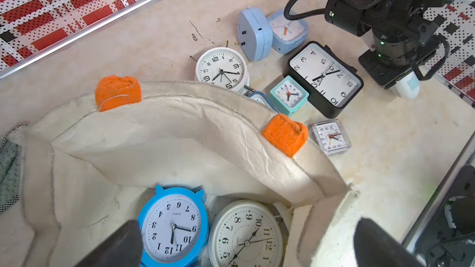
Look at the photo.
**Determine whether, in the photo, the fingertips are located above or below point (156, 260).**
above

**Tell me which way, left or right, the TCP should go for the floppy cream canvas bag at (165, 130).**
left

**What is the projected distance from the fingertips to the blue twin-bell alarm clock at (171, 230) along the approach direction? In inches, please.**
about 6.5 in

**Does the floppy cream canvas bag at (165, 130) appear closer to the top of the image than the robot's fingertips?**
yes

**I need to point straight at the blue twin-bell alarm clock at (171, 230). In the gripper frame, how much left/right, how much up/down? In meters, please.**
left 0.114 m, down 0.228 m

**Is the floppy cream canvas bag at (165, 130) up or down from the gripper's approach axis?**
down

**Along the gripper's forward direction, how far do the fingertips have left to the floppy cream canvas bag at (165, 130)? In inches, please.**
about 6.5 in

